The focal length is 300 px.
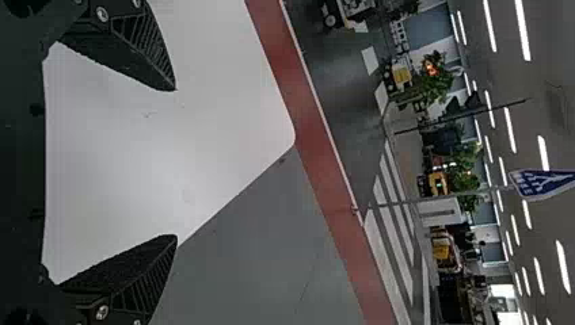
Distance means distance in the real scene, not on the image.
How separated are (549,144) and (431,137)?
7790 millimetres

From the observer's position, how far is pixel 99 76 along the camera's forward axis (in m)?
0.286

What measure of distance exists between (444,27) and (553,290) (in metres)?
10.958

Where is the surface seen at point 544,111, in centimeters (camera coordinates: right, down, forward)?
(441.0, -86.7, 509.5)

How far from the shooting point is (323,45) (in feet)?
13.139

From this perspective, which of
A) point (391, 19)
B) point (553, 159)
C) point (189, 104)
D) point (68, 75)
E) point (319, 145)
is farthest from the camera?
point (391, 19)

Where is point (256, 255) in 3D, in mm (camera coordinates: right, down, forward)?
(-206, 554, 1730)

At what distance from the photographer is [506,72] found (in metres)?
6.813

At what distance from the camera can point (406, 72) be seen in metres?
8.328

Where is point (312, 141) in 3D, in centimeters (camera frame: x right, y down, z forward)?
(19.9, -19.1, 285.5)

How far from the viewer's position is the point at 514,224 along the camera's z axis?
1037.9cm

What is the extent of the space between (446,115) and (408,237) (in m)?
2.683

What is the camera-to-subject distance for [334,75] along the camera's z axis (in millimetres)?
4117

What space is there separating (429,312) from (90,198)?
24.619 feet

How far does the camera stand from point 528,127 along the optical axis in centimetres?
620.9

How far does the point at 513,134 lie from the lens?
24.652 ft

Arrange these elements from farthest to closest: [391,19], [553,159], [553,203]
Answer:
[391,19] > [553,203] > [553,159]

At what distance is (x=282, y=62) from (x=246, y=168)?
2416mm

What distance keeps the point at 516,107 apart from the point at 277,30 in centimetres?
657.3

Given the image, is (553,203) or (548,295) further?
(548,295)

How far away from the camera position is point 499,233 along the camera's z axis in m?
12.862

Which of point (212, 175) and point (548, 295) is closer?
point (212, 175)

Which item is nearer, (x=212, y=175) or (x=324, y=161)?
(x=212, y=175)
